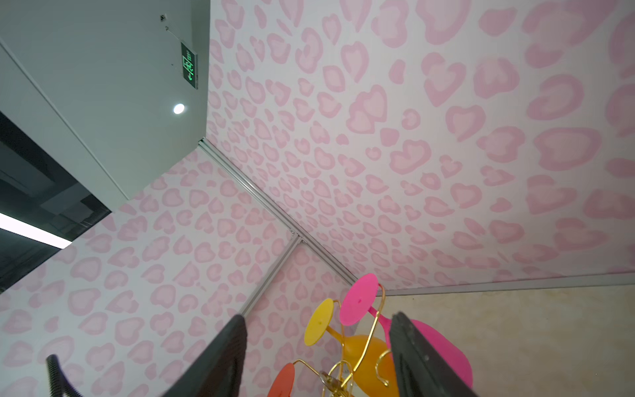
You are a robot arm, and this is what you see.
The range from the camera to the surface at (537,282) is 478 mm.
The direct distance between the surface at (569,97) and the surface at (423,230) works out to 366 mm.
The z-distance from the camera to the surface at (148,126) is 2138 mm.
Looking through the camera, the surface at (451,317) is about 578 mm away.
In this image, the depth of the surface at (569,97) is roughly 299 mm.
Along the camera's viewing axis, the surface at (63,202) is 2413 mm out.
